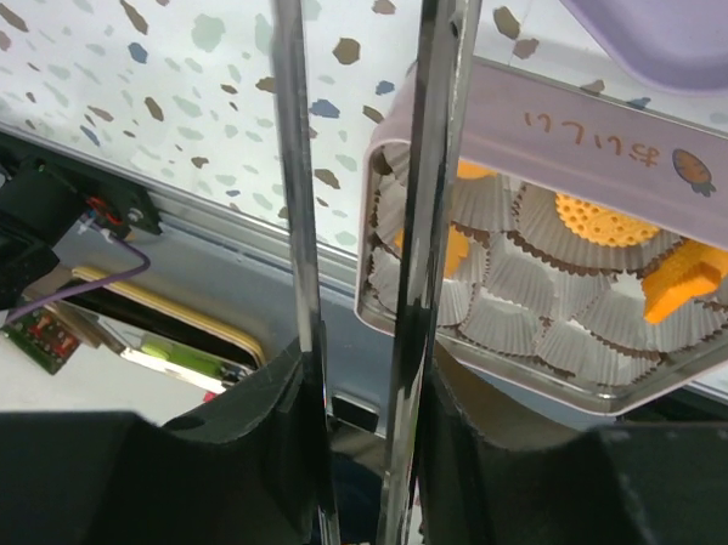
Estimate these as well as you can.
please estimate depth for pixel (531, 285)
Roughly 26.5 cm.

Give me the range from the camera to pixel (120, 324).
It's 72.1 cm away.

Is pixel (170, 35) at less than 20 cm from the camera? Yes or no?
no

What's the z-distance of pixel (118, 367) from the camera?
That's 107.3 cm.

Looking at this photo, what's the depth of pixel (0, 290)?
The camera is 39.2 cm from pixel (0, 290).

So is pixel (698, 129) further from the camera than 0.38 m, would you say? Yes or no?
no

